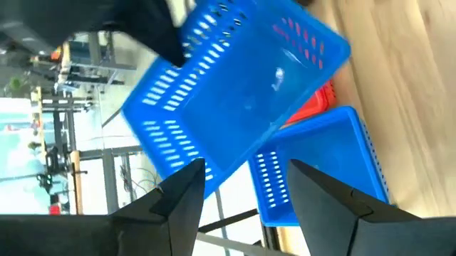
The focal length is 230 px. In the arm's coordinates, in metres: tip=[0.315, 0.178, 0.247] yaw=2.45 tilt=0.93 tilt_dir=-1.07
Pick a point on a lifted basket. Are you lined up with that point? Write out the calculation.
Lifted basket: pixel (235, 93)
Where the gripper would land if lowered vertically: (409, 139)
Error right in the picture: about -0.087 m
Error up in the picture: about 0.049 m
Picture right, in the arm's axes = (cos(yaw), sin(yaw)) = (cos(2.45), sin(2.45)) = (-0.770, 0.638)
Picture up, in the arm's axes = (-sin(yaw), cos(yaw)) = (-0.638, -0.770)
Move = error right * picture right + error up * picture up = -0.087 * (-0.770, 0.638) + 0.049 * (-0.638, -0.770) = (0.036, -0.093) m
Goal = tip + move = (0.315, 0.178) + (0.036, -0.093) = (0.351, 0.085) m
Length of the move = sqrt(0.036^2 + (-0.093)^2) = 0.100 m
Lined up (within 0.02 m)? 0.100 >= 0.02, so no
